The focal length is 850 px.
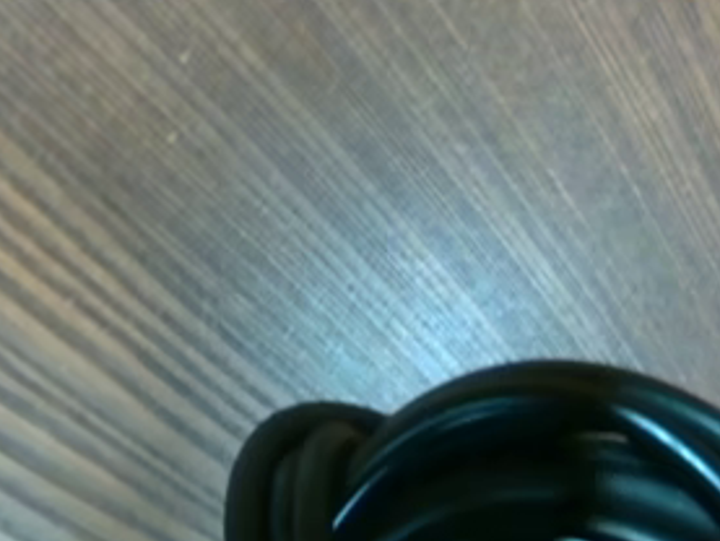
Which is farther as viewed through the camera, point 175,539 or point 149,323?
point 175,539

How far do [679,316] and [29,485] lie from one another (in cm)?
17.2

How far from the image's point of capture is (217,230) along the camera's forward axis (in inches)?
6.80

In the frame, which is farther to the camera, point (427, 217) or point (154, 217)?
point (427, 217)

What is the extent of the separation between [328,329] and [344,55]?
0.061m

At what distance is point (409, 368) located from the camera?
20.7 cm

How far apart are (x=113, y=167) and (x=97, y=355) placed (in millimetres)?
41

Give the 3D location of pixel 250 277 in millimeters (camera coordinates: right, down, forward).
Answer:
(-24, 2, 180)

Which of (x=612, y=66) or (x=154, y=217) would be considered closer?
(x=154, y=217)

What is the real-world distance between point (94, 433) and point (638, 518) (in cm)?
12.4

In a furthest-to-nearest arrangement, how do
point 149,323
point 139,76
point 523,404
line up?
1. point 149,323
2. point 139,76
3. point 523,404

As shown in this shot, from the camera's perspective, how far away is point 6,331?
16.4cm

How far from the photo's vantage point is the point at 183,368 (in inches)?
7.19

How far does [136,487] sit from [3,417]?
3.6 centimetres

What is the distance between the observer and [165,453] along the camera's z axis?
7.46 inches

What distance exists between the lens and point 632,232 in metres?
0.217

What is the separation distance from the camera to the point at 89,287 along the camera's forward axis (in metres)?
0.167

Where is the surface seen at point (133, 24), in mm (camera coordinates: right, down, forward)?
(-41, -44, 151)

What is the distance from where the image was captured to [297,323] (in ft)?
0.621

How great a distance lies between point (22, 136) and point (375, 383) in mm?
99

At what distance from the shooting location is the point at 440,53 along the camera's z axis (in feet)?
0.579

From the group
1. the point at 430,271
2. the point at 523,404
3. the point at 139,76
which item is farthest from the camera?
the point at 430,271

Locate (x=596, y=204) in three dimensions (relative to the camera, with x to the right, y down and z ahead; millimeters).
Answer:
(56, -16, 208)
